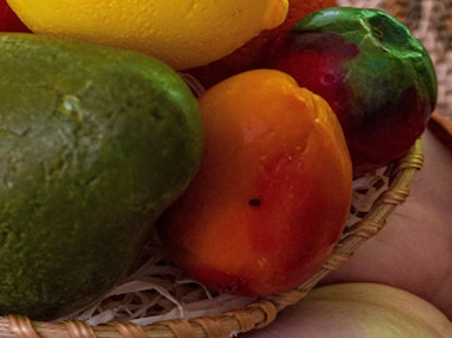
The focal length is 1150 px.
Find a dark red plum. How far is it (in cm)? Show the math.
Location: (363, 78)
Edge pixels: (309, 15), (416, 139)
Size in the image = sqrt((416 - 309)^2 + (139 - 15)^2) = 164 px
Actual size ≈ 5.0 cm
Depth = focal length * actual size / size in the image = 1150 * 5.0 / 164 = 35.1 cm
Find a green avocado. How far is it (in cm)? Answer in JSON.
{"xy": [22, 169], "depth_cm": 29.9}
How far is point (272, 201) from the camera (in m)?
0.321
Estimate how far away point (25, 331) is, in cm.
30.5
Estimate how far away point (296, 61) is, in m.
0.361
